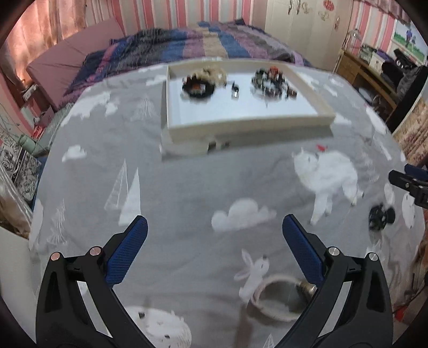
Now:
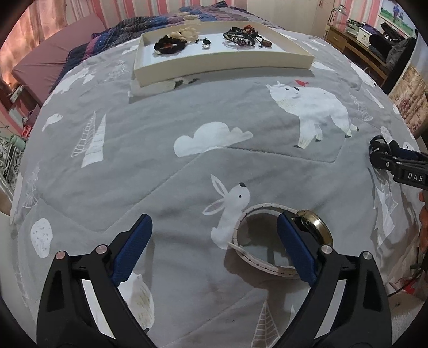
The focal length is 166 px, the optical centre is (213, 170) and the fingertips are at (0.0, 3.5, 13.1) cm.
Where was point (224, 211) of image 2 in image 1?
[249, 277]
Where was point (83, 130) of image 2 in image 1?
[114, 181]
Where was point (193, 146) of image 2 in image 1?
[228, 223]
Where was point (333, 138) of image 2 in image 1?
[340, 209]
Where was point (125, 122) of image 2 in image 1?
[160, 186]
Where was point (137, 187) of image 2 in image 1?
[179, 254]
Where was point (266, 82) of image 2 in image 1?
[292, 149]
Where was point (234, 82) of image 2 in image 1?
[264, 150]
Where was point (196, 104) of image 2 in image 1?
[229, 177]
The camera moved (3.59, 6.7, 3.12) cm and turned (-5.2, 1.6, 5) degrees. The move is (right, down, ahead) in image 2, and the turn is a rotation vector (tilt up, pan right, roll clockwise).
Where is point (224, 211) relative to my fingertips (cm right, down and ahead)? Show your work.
In image 1: (249, 277)
Lens distortion: too large to triangulate
Estimated depth ≈ 13.4 cm
Right of the camera = (x - centre x) * depth / focal length = (224 - 213) * 13.4 / 166 = 0.9 cm
Down from the camera = (y - centre y) * depth / focal length = (211 - 170) * 13.4 / 166 = 3.3 cm
Offset = (right, down, depth) - fingertips = (0.9, 3.3, 13.4) - (0.0, 3.5, 13.1) = (0.9, -0.2, 0.3) cm
Would closing now pinch that exact spot? yes
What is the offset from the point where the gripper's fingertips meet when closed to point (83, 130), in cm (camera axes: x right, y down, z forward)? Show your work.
In image 1: (114, 181)
Lens distortion: too large to triangulate
Estimated depth ≈ 17.7 cm
Right of the camera ≈ -18.6 cm
Down from the camera ≈ -5.7 cm
Offset = (right, down, depth) - fingertips = (-18.6, -5.7, 17.7) - (0.0, 3.5, 13.1) = (-18.6, -9.2, 4.6) cm
Would closing now pinch that exact spot? no
